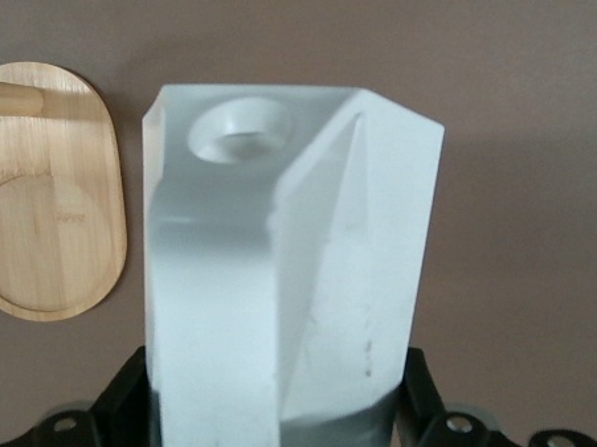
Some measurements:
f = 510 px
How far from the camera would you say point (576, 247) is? Roughly 18.8 inches.
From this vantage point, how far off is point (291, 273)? Roughly 4.6 inches.
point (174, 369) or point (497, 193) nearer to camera Point (174, 369).
